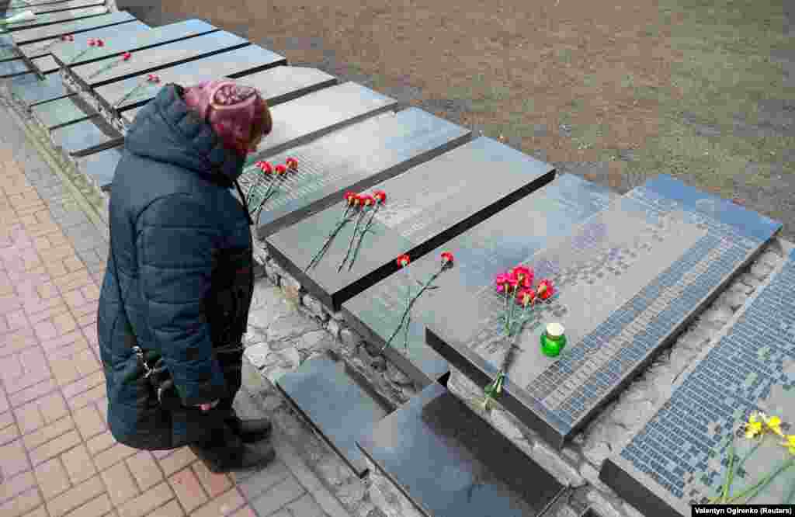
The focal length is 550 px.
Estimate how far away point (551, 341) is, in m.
2.87
